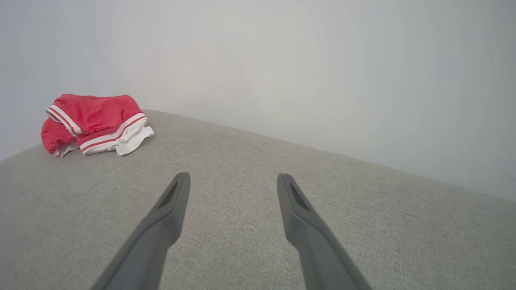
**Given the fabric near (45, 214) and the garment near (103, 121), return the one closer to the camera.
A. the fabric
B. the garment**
A

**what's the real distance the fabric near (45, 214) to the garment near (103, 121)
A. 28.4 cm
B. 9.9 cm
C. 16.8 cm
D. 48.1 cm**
C

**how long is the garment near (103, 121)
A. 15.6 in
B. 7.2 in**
B

